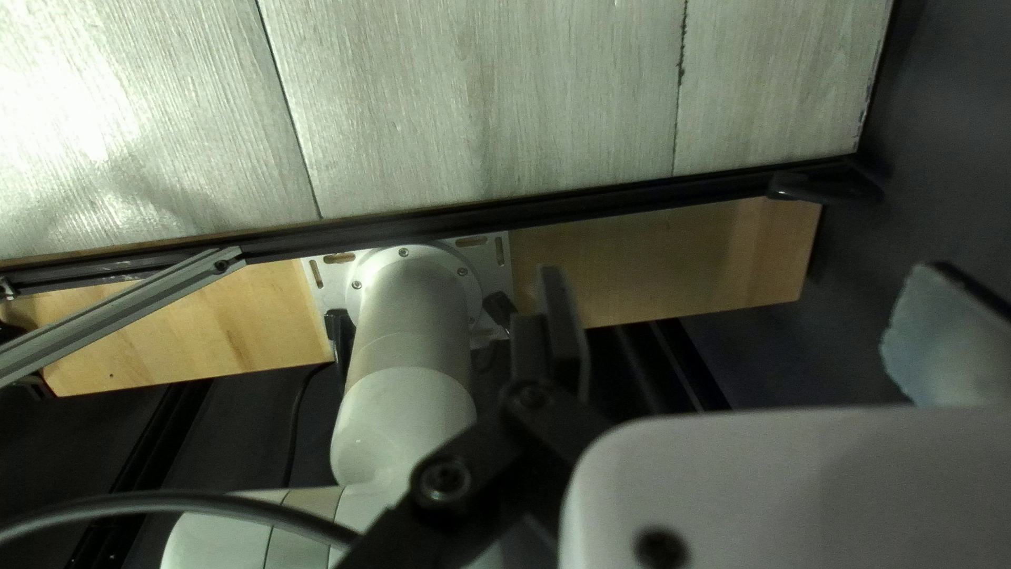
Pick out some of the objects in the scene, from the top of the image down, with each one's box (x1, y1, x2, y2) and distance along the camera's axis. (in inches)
- light wooden board: [673, 0, 891, 175], 17.9 in
- light wooden board: [261, 0, 684, 218], 17.3 in
- light wooden board: [0, 0, 318, 259], 16.9 in
- light wooden board: [510, 198, 820, 328], 21.3 in
- grey metal bar: [0, 247, 246, 387], 15.4 in
- light wooden board: [0, 260, 333, 396], 21.3 in

